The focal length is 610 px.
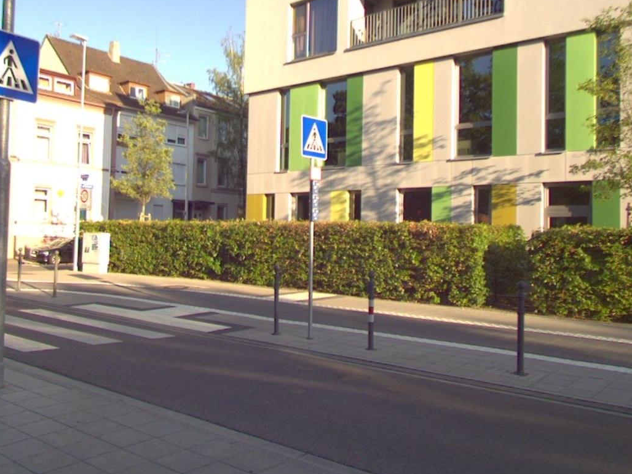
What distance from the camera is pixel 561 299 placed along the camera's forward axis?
13140 mm

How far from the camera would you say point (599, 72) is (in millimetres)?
16419

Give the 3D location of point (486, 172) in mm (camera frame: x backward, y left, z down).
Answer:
(-17815, -4650, -1763)

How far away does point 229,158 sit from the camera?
5172 centimetres

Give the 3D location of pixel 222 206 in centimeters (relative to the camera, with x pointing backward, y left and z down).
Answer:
(-5093, 789, -249)

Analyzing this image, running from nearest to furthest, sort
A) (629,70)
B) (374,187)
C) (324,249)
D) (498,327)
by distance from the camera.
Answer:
(498,327), (629,70), (324,249), (374,187)

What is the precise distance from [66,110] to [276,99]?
749 inches

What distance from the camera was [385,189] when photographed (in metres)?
19.6

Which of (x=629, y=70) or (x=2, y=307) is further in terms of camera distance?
(x=629, y=70)

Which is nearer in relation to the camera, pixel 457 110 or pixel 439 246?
pixel 439 246

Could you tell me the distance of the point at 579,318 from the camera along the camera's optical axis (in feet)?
41.4

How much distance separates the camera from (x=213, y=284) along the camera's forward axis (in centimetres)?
1758

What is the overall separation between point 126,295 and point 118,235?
7.14 m

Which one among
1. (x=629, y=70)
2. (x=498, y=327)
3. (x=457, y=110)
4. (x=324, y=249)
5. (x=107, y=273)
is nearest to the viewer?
(x=498, y=327)

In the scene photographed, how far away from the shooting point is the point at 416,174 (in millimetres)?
19010

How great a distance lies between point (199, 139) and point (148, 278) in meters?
31.2

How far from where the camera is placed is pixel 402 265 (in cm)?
1459

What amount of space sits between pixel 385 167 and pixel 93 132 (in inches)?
940

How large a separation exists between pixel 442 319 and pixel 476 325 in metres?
0.88

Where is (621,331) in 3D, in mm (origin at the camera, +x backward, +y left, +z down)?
(-11013, -4968, 1501)

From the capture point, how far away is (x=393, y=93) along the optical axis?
63.9 ft

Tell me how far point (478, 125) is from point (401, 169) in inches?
99.8

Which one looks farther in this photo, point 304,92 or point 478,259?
point 304,92
